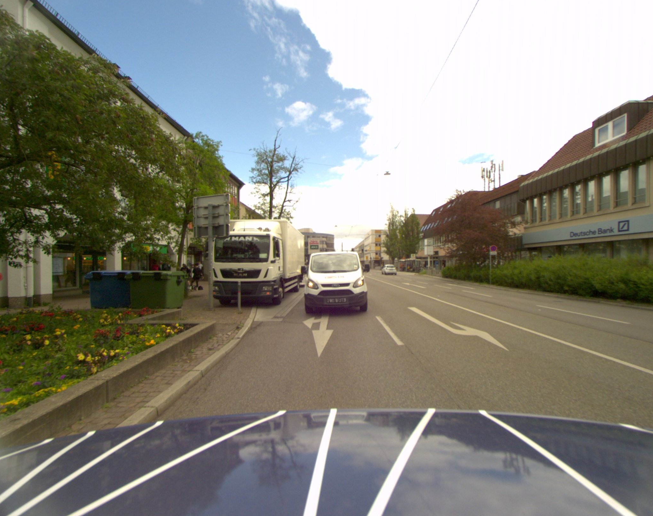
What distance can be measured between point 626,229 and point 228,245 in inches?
828

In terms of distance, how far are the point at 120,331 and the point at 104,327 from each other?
0.77 m

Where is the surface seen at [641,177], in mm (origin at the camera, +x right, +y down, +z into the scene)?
(17331, -4405, 15583)

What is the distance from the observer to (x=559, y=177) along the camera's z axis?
20330mm

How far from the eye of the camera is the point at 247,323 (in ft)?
26.8

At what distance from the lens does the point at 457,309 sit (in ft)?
31.4

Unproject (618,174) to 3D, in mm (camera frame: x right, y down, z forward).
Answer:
(17137, -4876, 16646)

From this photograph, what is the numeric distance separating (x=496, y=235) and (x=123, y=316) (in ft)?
72.9

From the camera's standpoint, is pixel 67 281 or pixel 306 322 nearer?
pixel 306 322

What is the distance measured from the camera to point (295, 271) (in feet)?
48.2

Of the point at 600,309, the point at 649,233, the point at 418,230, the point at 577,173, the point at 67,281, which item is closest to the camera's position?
the point at 600,309

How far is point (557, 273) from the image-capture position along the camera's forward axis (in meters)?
13.2

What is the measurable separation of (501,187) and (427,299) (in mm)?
35420

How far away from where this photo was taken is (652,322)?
7.58 meters

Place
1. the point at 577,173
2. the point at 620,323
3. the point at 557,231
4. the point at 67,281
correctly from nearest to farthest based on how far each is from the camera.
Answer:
the point at 620,323
the point at 67,281
the point at 577,173
the point at 557,231

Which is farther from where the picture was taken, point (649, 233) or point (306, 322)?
point (649, 233)

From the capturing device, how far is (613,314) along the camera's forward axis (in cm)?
899

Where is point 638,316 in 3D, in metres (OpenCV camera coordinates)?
(9.64, 1.81, 8.67)

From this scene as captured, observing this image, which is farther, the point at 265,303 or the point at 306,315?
the point at 265,303

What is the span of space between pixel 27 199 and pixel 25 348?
111 inches

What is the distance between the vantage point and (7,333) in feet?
18.7

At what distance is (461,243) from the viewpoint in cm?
2528

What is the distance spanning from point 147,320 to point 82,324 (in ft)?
3.97
